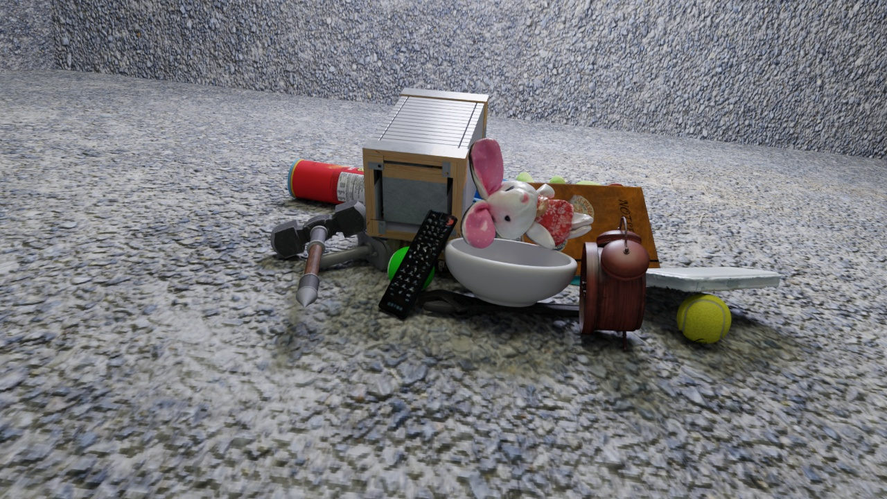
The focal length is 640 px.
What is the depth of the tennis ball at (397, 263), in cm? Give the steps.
Edge pixels: (389, 261), (434, 273)
Actual span ≈ 6.6 cm
Span in the image = √((434 − 389)² + (273 − 261)²) = 47 px
Depth = focal length × actual span ÷ span in the image = 640 × 6.6 ÷ 47 = 89.9 cm
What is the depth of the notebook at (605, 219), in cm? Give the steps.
Edge pixels: (561, 250), (656, 250)
Actual span ≈ 15.4 cm
Span in the image = 656 − 561 = 95 px
Depth = focal length × actual span ÷ span in the image = 640 × 15.4 ÷ 95 = 103.7 cm
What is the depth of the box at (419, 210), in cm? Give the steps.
Edge pixels: (366, 209), (467, 209)
Actual span ≈ 17.6 cm
Span in the image = 467 − 366 = 101 px
Depth = focal length × actual span ÷ span in the image = 640 × 17.6 ÷ 101 = 111.5 cm
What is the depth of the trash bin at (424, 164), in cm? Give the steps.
Edge pixels: (410, 88), (410, 240)
Actual span ≈ 23.9 cm
Span in the image = 240 − 88 = 152 px
Depth = focal length × actual span ÷ span in the image = 640 × 23.9 ÷ 152 = 100.6 cm
